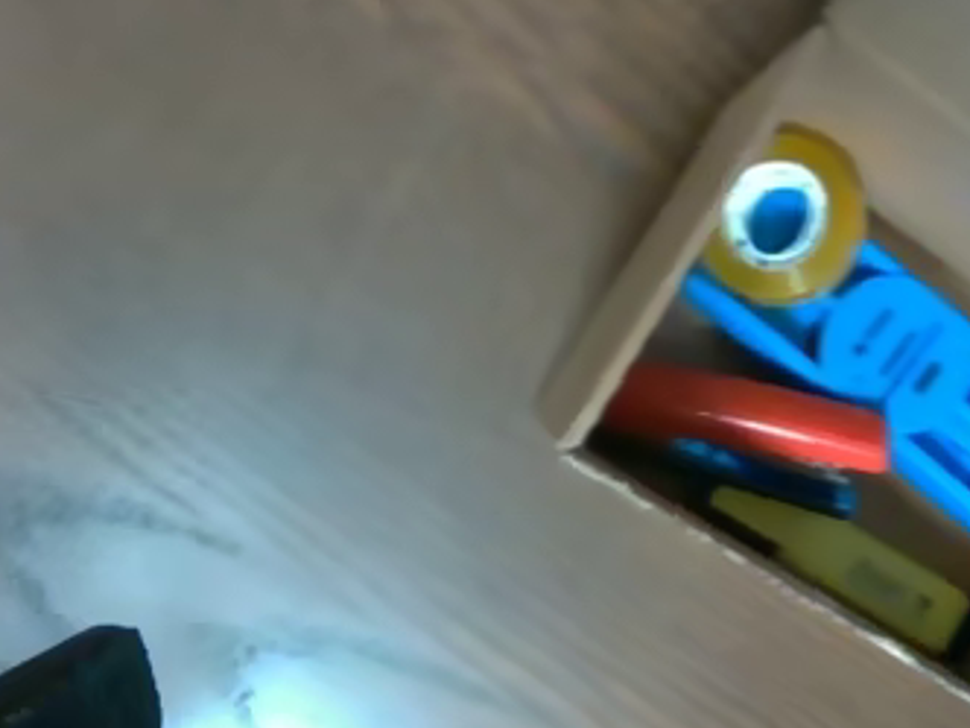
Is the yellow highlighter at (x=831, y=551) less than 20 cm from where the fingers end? no
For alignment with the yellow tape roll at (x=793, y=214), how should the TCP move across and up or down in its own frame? 6.7 cm to the right; 2.6 cm down
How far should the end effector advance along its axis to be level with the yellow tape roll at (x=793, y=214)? 22.8 cm
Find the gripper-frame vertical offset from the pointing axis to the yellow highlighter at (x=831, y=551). 14.3 cm down
